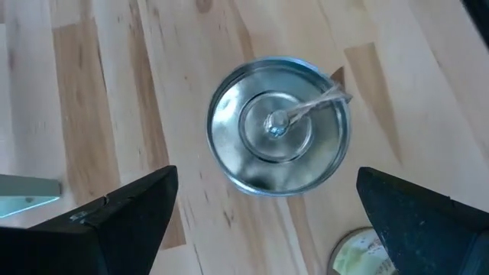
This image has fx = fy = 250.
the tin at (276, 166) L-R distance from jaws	Right by 0.6 centimeters.
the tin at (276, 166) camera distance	13.5 centimeters.
